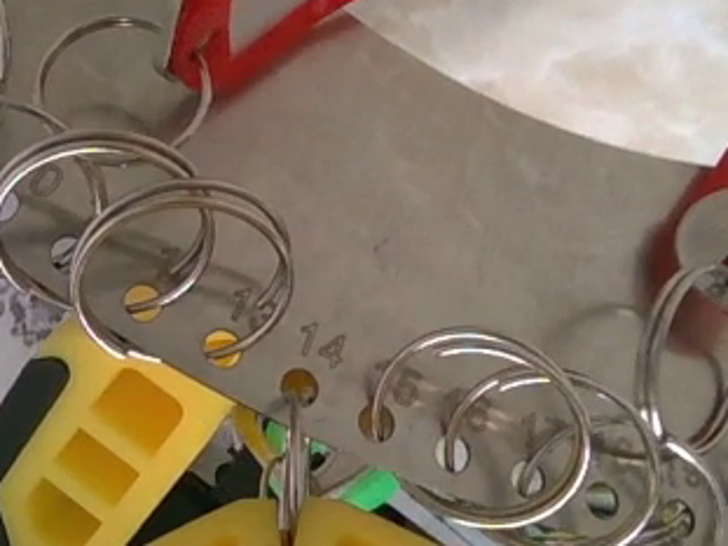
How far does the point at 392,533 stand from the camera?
8.3cm

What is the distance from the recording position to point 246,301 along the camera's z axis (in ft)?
0.372

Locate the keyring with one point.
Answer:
(584, 437)

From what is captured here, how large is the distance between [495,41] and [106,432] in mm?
169

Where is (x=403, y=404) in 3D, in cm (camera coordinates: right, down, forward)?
(0.4, 1.5, 11.0)

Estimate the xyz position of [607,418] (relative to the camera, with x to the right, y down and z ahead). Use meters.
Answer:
(0.028, 0.017, 0.112)

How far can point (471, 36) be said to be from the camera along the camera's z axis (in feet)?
0.857

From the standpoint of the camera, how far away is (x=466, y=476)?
0.354 feet

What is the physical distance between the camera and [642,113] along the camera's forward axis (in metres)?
0.248

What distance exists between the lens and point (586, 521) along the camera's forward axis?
11.3 centimetres

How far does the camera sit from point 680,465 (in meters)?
0.114

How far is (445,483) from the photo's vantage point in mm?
107

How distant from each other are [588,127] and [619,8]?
0.163ft
